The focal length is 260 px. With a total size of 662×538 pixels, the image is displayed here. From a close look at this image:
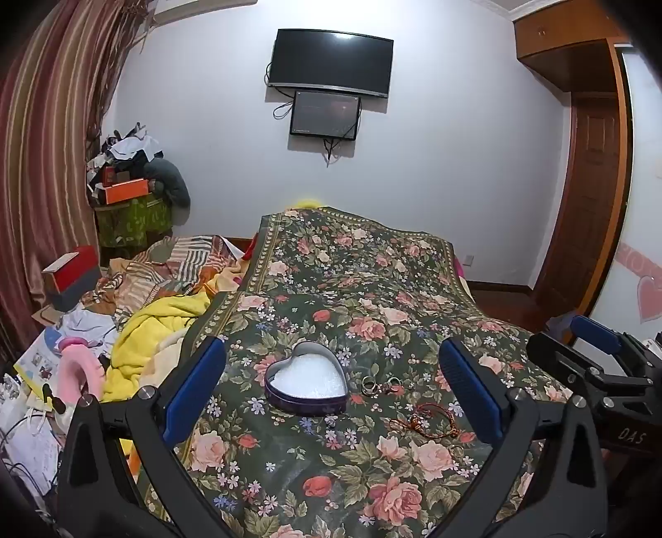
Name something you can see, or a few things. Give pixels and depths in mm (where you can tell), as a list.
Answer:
- heart-shaped tin (305,382): 285 mm
- yellow blanket (153,330): 390 mm
- flowered bedspread (372,290)

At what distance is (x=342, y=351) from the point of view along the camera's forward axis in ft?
1.186

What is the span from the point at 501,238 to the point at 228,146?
2155 millimetres

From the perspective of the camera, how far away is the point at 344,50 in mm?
1127

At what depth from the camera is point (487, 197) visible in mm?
1599

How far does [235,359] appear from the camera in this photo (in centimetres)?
31.5

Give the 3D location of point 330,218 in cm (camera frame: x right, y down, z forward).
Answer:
(-0.6, -17.9, 93.6)

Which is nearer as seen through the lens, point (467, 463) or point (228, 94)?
point (467, 463)

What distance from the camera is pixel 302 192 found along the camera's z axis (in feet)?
5.194

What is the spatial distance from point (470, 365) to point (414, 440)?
233 millimetres

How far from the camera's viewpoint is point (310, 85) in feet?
4.023

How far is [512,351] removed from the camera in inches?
13.19

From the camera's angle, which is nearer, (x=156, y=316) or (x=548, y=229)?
(x=156, y=316)

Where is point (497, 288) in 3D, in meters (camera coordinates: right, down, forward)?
(1.494, 0.197, 1.941)

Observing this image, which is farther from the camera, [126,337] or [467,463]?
[126,337]

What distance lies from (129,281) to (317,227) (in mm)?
702

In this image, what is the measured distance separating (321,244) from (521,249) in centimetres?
196.3

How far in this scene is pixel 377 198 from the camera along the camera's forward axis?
1.611 metres
